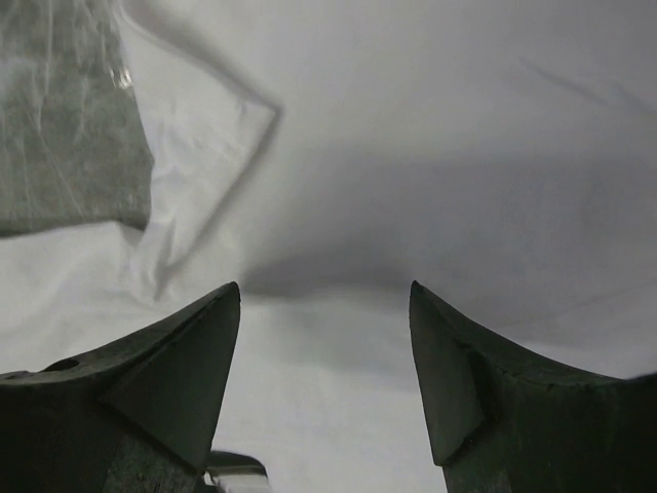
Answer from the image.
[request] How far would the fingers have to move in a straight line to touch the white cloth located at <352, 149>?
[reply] approx. 53 millimeters
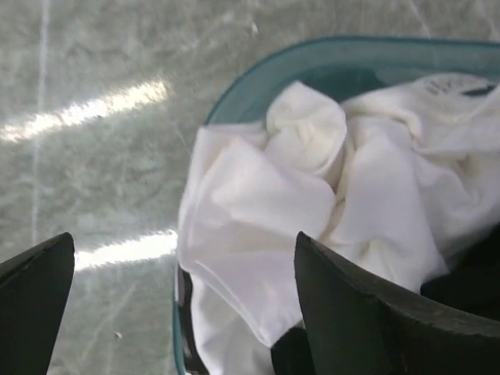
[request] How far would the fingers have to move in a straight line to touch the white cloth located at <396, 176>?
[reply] approx. 111 millimeters
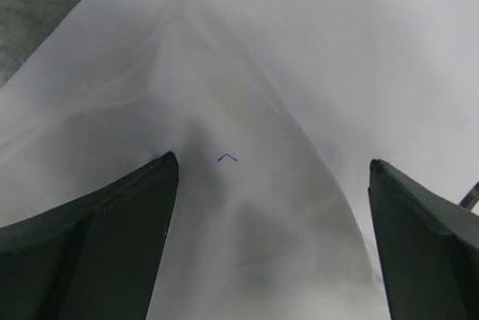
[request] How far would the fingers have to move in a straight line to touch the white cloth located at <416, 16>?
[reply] approx. 94 millimeters
